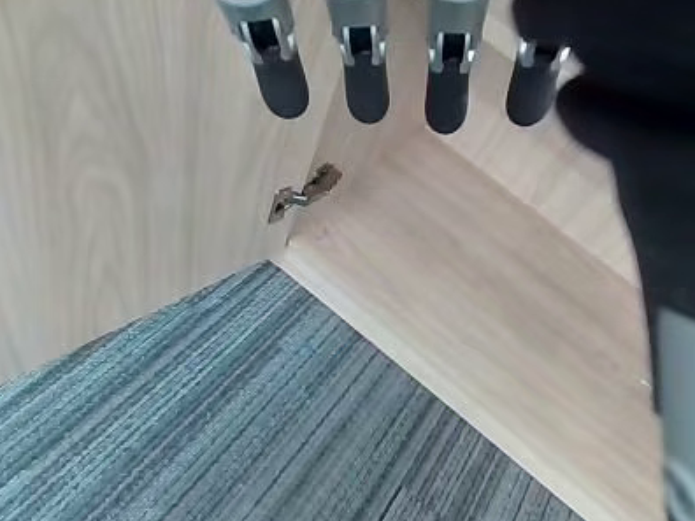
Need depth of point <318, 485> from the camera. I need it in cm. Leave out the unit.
48.3
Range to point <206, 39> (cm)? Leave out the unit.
30.0
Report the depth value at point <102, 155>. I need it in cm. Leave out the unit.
31.4
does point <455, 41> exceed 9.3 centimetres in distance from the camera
Yep.
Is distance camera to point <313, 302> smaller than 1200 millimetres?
Yep.
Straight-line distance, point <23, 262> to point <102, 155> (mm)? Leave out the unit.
83
